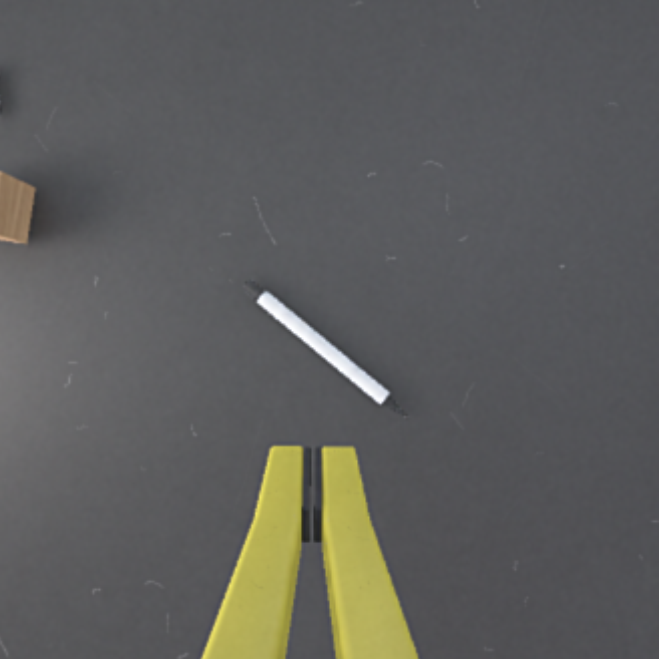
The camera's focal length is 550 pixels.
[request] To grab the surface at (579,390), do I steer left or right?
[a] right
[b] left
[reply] [a]
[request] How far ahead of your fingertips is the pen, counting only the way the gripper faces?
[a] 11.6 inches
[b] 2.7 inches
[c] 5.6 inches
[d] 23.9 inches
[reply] [c]
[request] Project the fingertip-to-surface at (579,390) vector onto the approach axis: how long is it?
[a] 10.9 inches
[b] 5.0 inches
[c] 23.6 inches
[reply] [b]
